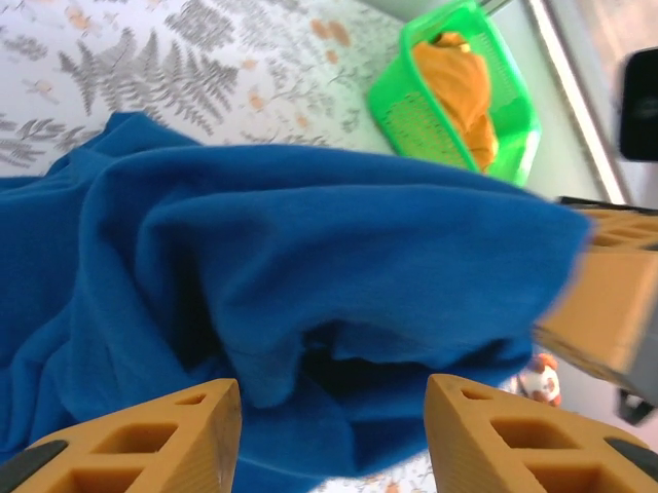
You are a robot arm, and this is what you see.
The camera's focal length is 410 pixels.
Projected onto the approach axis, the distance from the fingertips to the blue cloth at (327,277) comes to 0.022 m.
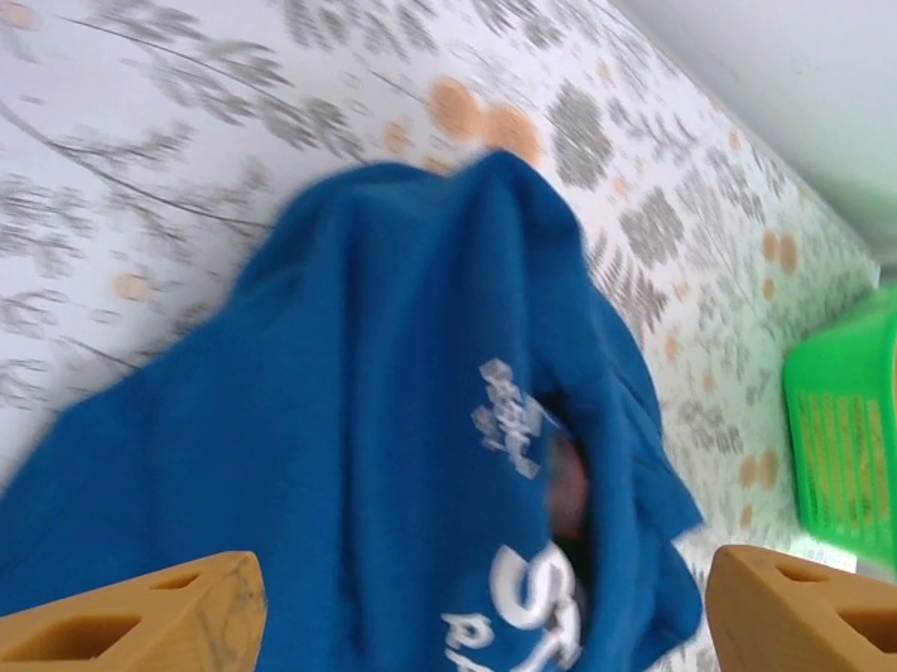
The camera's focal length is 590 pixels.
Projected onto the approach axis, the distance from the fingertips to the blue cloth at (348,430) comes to 0.090 m.
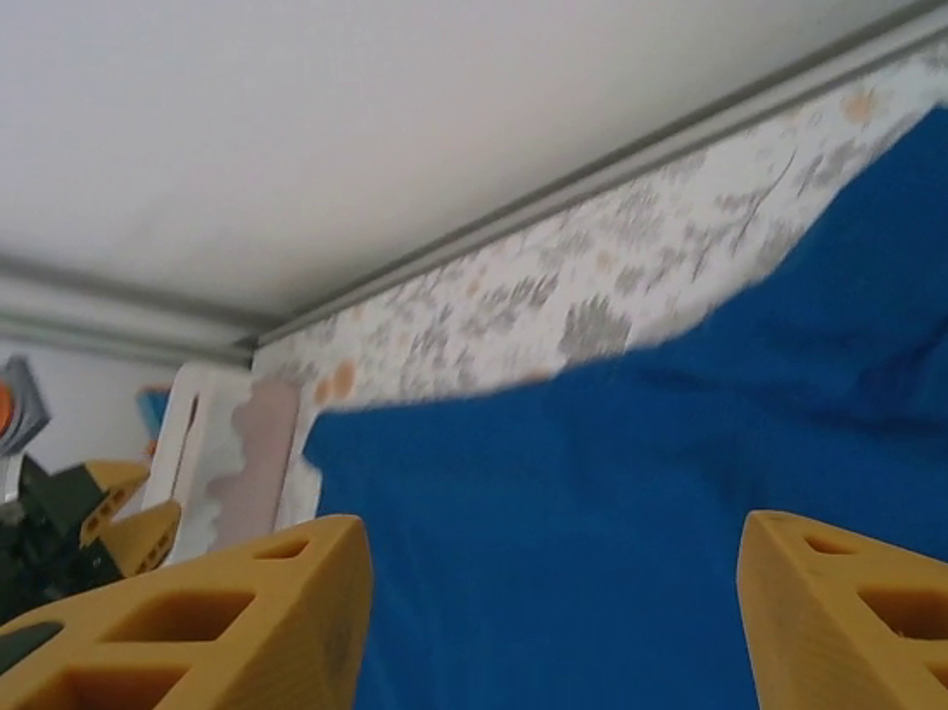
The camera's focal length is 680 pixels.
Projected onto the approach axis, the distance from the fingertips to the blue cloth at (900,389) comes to 0.166 m.
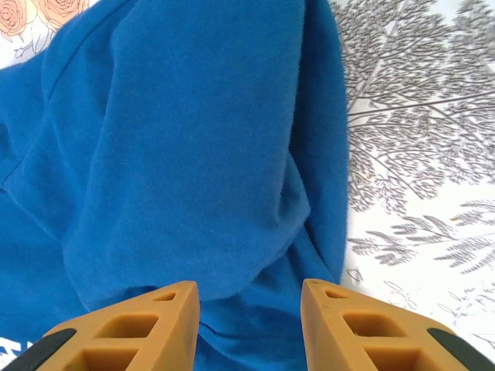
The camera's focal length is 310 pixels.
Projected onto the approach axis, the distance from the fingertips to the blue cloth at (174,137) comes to 0.050 m.
